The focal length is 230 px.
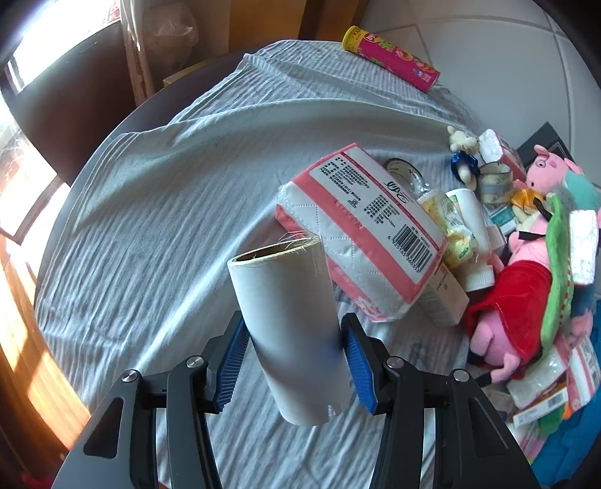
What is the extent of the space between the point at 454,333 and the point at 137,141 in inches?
14.56

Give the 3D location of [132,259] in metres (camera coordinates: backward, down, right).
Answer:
(-0.162, 0.001, -0.140)

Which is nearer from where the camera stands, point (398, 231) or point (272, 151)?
point (398, 231)

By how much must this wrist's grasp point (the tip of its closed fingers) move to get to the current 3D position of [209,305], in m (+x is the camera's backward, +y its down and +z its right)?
(-0.029, 0.000, -0.063)

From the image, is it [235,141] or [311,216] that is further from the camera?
[235,141]

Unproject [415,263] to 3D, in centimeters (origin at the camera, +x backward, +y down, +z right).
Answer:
(-14.2, 0.4, 8.0)

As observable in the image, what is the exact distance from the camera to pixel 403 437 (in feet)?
0.140

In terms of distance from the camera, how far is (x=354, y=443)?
14.6 cm

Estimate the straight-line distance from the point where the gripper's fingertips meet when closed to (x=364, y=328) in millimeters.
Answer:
78

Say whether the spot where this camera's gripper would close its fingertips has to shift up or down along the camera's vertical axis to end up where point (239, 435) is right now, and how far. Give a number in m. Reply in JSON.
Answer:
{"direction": "down", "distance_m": 0.103}

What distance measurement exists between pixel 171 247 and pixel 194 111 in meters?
0.176

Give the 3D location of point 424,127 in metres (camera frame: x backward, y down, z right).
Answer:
(-0.269, -0.196, 0.193)

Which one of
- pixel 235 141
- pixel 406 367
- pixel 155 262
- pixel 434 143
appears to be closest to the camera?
pixel 406 367

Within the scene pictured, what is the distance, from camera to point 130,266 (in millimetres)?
160

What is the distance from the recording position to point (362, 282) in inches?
5.81

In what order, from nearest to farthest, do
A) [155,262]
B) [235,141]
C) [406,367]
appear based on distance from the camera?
1. [406,367]
2. [155,262]
3. [235,141]

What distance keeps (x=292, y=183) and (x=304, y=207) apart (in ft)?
0.061

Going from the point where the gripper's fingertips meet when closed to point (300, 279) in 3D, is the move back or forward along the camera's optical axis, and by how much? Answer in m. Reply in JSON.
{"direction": "back", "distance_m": 0.037}

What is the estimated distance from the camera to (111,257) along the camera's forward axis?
0.520 feet

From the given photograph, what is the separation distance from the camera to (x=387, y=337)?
0.590 feet

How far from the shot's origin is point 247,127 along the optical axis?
21.4 centimetres

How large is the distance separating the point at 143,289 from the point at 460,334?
0.998 feet

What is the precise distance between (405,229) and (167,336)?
0.613ft

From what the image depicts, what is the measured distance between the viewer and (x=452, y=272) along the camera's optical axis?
0.595 feet

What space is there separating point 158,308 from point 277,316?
11.8cm

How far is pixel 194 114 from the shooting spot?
0.715ft

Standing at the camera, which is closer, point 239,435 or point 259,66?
point 239,435
